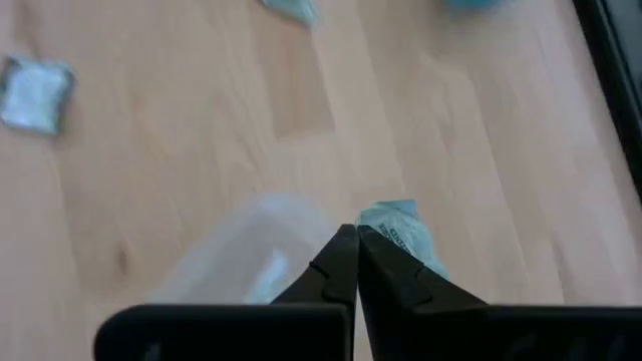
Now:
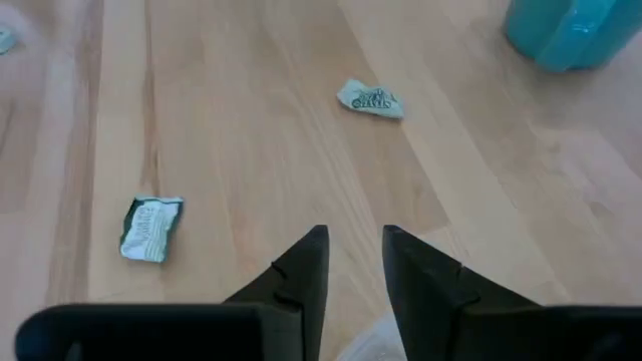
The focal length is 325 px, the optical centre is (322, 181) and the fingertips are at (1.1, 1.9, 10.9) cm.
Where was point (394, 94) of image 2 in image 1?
[310, 1]
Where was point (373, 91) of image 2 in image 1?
out of view
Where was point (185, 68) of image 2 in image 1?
out of view
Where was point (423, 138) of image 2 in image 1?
[328, 50]
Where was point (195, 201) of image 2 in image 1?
[87, 73]
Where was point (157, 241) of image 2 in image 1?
[46, 111]
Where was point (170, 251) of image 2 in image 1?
[62, 123]
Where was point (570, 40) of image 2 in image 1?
out of view
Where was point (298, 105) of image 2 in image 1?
out of view
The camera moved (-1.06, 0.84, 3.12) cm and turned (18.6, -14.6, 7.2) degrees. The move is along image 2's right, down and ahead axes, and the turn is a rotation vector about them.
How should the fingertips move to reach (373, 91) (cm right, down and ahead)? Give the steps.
Match in image 1: out of view, so can't triangulate
Depth by eye ~ 26.2 cm
Right of the camera = (x - centre x) * depth / focal length = (373 - 322) * 26.2 / 325 = 4.1 cm
Down from the camera = (y - centre y) * depth / focal length = (91 - 181) * 26.2 / 325 = -7.3 cm
Offset = (right, down, depth) - fingertips = (4.1, -7.3, 26.2) - (1.1, 1.9, 10.9) = (3.0, -9.2, 15.3) cm
Between the fingers? no
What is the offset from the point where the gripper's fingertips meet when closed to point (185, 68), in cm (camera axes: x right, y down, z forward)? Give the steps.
Match in image 1: out of view, so can't triangulate
Depth by eye ~ 28.8 cm
Right of the camera ~ -12.3 cm
Down from the camera ~ -10.1 cm
Offset = (right, down, depth) - fingertips = (-12.3, -10.1, 28.8) - (1.1, 1.9, 10.9) = (-13.4, -12.0, 17.9) cm
Between the fingers? no
